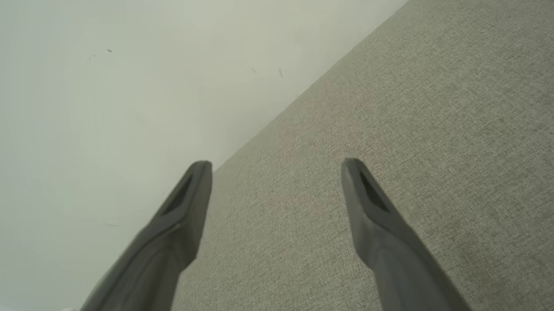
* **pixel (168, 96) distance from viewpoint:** 0.602 meters.
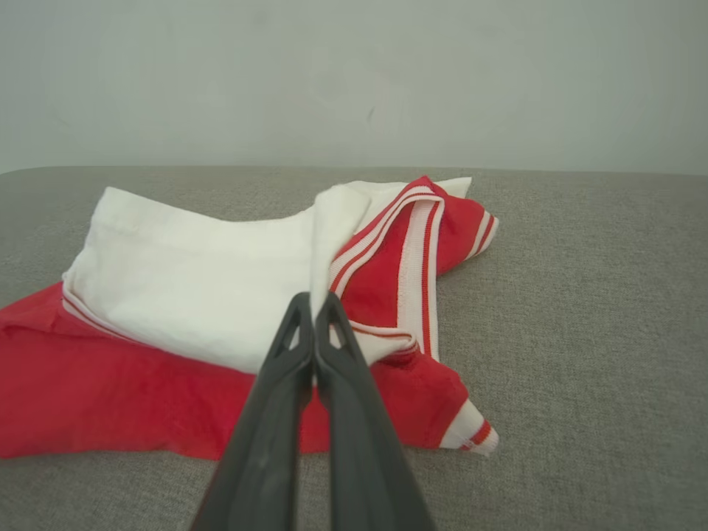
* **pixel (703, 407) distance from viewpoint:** 0.143 meters.
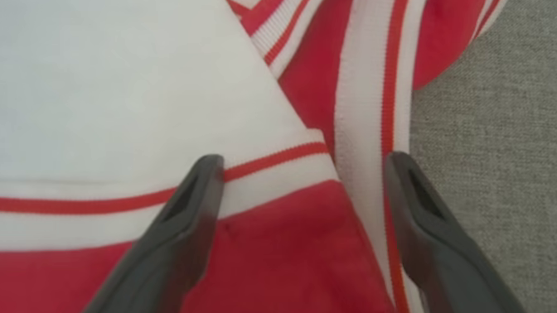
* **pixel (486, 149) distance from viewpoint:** 0.135 meters.
